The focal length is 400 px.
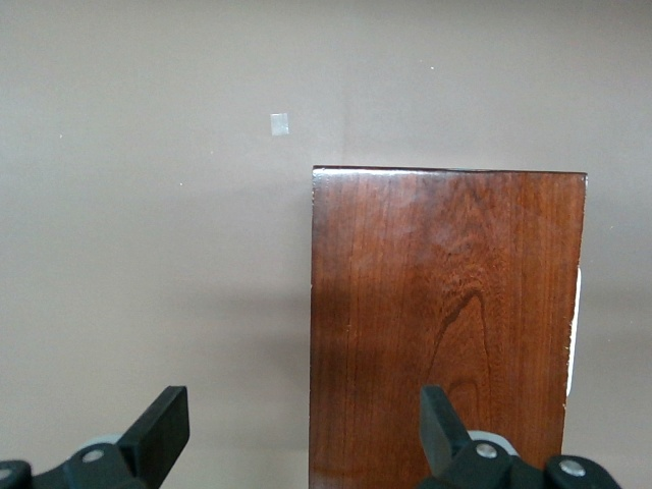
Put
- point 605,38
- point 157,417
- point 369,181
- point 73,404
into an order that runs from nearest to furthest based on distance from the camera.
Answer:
point 157,417, point 369,181, point 605,38, point 73,404

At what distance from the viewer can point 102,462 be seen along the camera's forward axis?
102 mm

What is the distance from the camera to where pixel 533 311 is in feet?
1.24

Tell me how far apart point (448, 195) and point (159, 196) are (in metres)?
0.41

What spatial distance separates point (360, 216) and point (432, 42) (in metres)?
0.34

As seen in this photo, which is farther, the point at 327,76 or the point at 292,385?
the point at 292,385

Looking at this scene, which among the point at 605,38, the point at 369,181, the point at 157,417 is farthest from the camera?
the point at 605,38

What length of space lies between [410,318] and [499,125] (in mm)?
348

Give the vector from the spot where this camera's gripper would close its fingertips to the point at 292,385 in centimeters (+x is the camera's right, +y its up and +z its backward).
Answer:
(-4.5, -14.6, -43.7)

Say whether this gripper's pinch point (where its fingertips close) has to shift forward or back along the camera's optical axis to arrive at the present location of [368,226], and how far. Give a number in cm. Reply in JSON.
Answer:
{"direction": "forward", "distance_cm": 20.3}

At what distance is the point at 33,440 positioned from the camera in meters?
0.61

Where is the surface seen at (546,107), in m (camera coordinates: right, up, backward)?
(0.311, 0.202, -0.560)

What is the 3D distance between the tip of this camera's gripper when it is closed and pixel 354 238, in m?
0.22

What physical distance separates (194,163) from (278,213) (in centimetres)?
14.0

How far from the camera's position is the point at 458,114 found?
1.839 ft

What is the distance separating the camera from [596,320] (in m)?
0.59

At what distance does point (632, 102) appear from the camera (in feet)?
1.83

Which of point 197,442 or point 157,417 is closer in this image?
point 157,417

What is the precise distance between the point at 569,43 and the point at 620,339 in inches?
17.50

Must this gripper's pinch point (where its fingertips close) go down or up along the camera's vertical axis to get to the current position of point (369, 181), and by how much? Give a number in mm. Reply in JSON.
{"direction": "up", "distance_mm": 124}

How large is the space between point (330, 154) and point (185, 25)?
26.6cm

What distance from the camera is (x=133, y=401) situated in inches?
23.72

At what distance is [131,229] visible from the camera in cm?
57.4

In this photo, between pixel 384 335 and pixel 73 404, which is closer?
pixel 384 335

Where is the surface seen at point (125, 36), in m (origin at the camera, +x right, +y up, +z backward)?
(-0.282, 0.295, -0.542)

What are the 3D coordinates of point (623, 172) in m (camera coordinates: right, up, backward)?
(0.430, 0.111, -0.570)

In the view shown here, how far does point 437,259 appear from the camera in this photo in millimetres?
371
